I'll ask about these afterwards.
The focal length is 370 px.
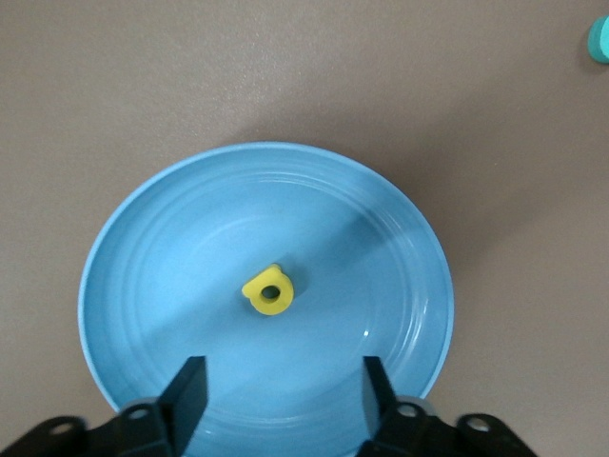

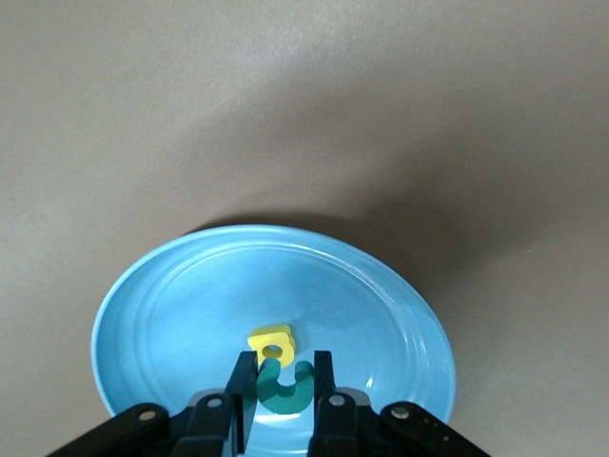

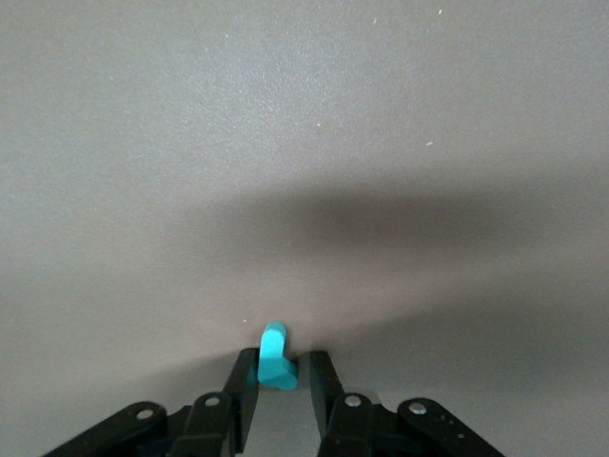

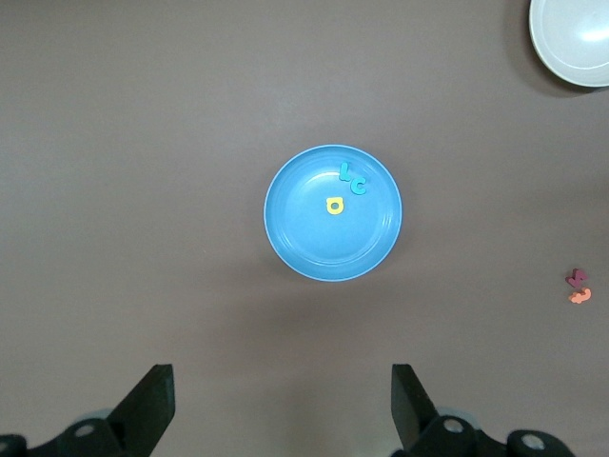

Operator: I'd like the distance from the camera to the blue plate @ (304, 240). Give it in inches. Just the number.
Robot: 21.7
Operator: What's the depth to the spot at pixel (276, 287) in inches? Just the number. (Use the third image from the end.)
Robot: 7.8
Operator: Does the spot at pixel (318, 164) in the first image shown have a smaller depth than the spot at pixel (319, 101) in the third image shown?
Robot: No.
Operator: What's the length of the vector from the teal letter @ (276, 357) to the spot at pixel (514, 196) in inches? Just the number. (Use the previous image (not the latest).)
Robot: 4.4
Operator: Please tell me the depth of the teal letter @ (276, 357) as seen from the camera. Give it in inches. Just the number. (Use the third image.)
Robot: 5.7
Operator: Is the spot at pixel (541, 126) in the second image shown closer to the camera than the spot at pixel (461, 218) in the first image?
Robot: Yes.
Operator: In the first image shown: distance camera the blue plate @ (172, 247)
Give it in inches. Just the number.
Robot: 7.9
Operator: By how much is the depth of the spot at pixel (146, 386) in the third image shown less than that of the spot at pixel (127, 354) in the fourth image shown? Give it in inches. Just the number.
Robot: 16.8
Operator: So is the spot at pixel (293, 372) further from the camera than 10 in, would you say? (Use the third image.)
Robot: No.
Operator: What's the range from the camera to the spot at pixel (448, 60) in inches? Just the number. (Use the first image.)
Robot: 7.5
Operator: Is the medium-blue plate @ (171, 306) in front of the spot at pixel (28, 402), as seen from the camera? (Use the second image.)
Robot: Yes.
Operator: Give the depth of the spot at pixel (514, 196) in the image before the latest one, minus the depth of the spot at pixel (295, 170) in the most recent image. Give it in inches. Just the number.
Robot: -15.5
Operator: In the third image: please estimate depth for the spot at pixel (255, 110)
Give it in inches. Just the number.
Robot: 5.5
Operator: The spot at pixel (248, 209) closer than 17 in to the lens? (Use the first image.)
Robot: Yes.
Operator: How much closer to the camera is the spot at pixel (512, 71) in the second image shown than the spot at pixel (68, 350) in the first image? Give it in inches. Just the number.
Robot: 2.5
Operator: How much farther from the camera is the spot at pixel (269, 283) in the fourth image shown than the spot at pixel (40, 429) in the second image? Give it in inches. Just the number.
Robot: 12.0
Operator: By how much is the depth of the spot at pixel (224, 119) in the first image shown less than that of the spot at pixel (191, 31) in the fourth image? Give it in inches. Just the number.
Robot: 12.5
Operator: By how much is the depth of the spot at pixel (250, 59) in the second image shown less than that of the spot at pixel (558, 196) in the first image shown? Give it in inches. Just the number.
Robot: 2.1
